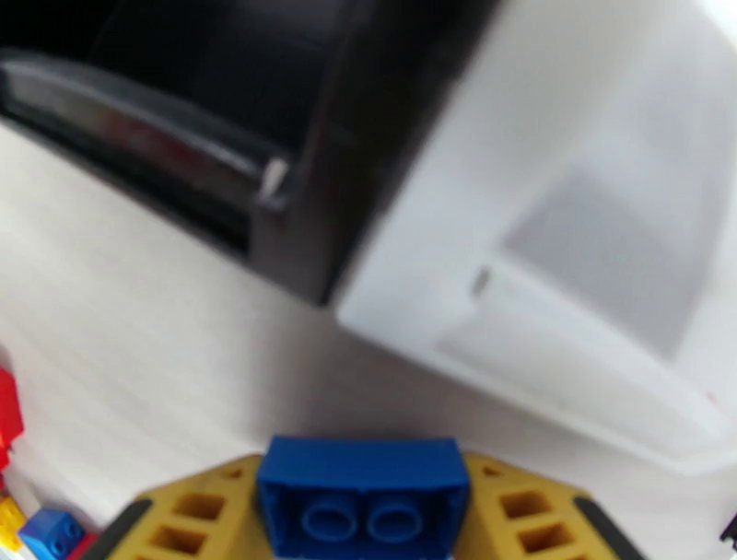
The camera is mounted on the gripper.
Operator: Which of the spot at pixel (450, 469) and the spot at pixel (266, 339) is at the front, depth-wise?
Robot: The spot at pixel (450, 469)
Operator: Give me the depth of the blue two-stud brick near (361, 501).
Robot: About 8.4 cm
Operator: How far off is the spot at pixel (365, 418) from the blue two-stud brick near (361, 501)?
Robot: About 2.4 cm
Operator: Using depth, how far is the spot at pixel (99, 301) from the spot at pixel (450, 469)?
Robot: About 11.0 cm
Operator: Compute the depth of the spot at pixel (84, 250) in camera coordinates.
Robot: About 9.5 cm
